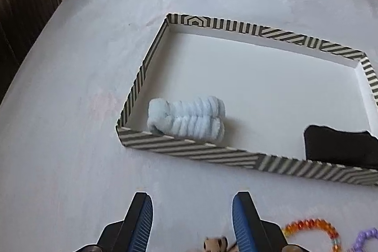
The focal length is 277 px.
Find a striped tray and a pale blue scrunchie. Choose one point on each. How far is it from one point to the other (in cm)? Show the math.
Striped tray: at (238, 153), depth ≈ 26.5 cm
Pale blue scrunchie: at (188, 120), depth ≈ 28.4 cm
Offset across the image ≈ 5.8 cm
Depth offset = 28.4 − 26.5 = 1.9 cm
Total distance = √(offset across the image² + depth offset²) = √(5.8² + 1.9²) = 6.1 cm
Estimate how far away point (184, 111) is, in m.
0.289
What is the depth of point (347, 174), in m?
0.265
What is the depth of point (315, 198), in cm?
27.3
